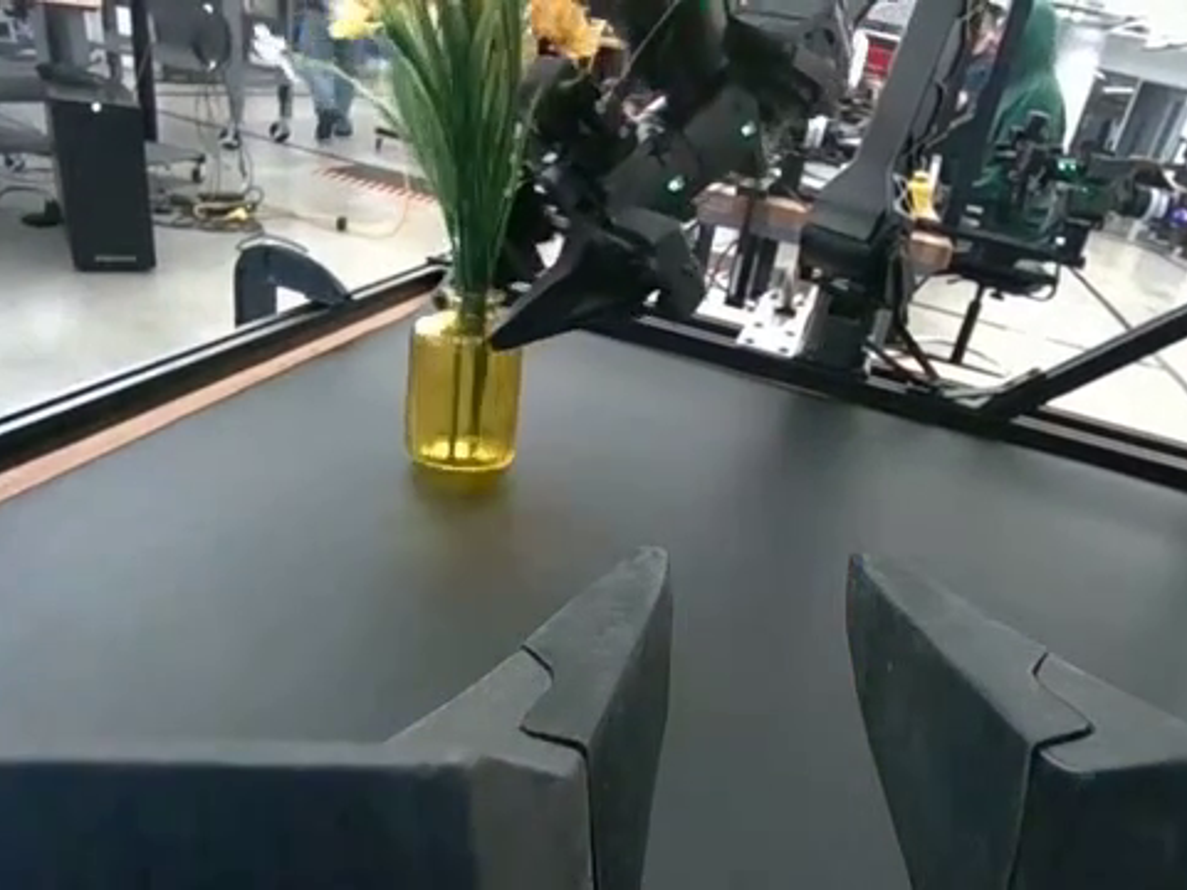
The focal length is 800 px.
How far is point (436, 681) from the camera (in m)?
0.32
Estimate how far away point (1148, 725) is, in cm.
6.3
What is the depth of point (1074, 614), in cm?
45.2
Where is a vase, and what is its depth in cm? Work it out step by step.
Pixel: (461, 394)
Edges: (406, 387), (517, 395)
Size in pixels = sqrt((517 - 406)^2 + (395 - 387)^2) = 111 px
Physical size: about 5.9 cm
Distance = focal length * physical size / size in pixels = 800 * 5.9 / 111 = 42.5 cm
